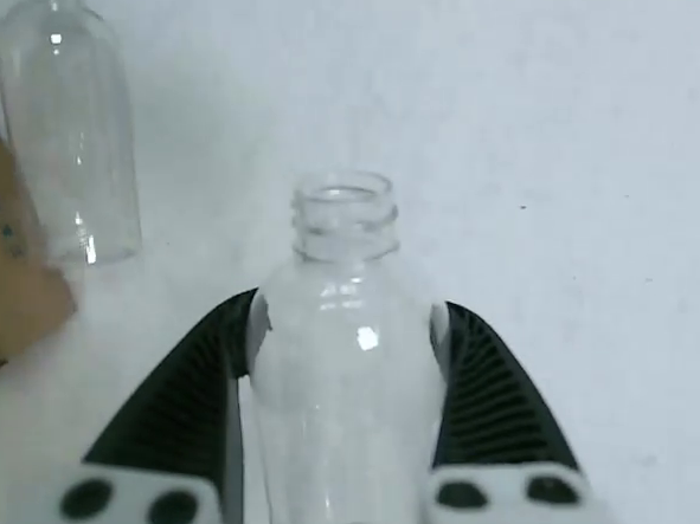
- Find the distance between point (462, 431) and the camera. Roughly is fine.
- 92 millimetres.
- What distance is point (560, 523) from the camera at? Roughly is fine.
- 71 millimetres.
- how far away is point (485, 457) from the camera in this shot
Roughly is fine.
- 87 millimetres.
